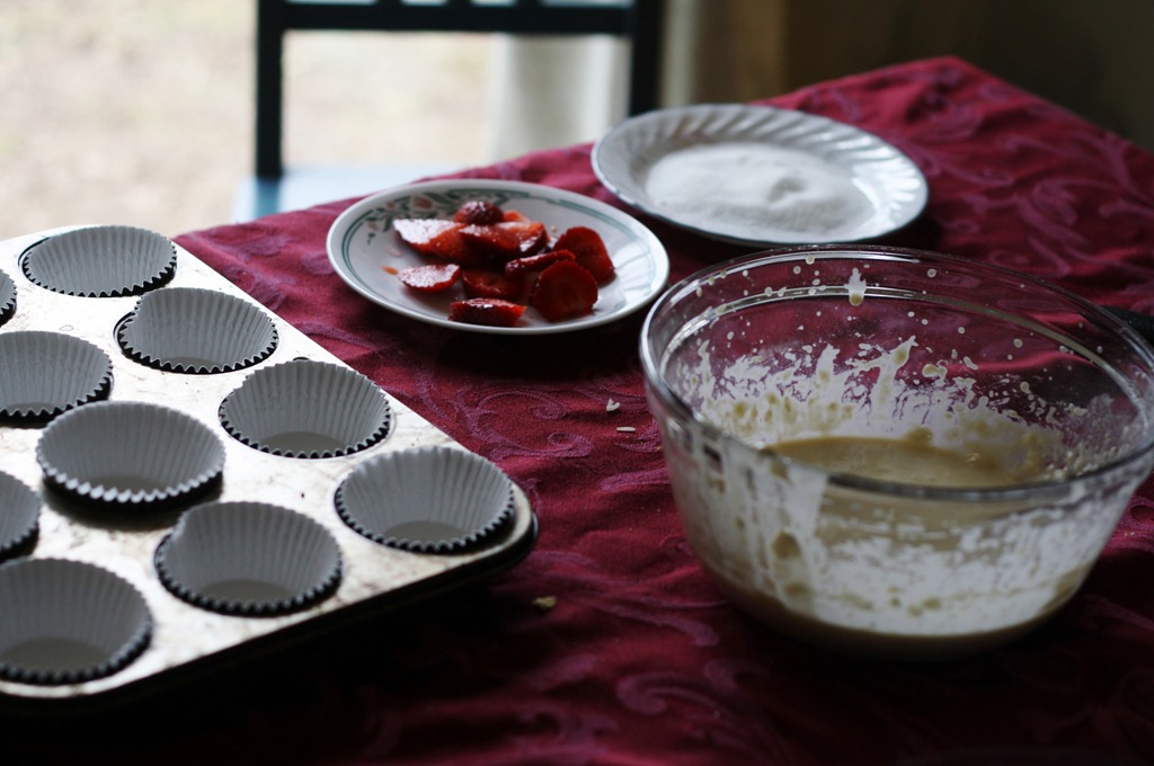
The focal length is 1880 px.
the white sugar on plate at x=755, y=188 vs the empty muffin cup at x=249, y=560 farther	the white sugar on plate
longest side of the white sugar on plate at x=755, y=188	4.8 in
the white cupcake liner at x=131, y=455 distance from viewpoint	29.6 in
